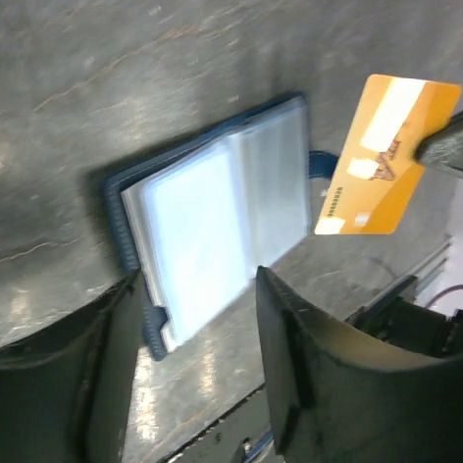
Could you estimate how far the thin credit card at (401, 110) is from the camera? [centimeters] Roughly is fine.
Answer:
About 18 cm from the camera.
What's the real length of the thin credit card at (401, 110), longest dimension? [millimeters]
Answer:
It measures roughly 83 mm.
